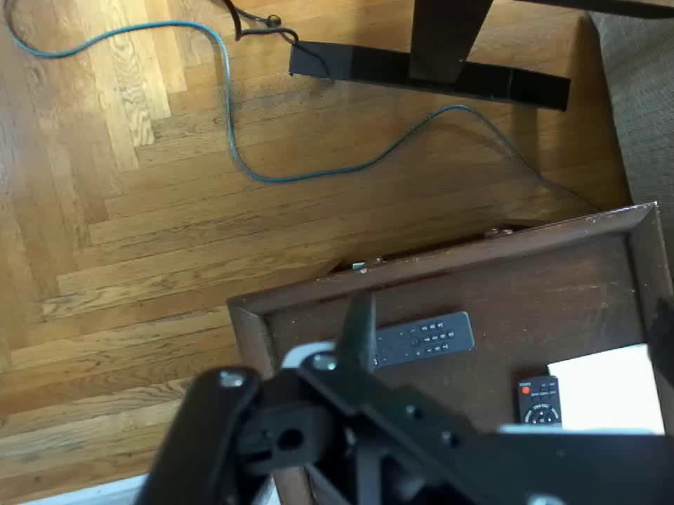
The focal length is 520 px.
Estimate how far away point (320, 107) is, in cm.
123.8
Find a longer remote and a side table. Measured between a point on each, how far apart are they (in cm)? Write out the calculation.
Longer remote: at (539, 402), depth ≈ 60.9 cm
Side table: at (557, 280), depth ≈ 62.1 cm
Offset across the image ≈ 14.5 cm
Depth offset = 62.1 − 60.9 = 1.2 cm
Total distance = √(offset across the image² + depth offset²) = √(14.5² + 1.2²) = 14.5 cm
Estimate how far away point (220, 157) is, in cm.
124.1
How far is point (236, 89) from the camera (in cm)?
122.8
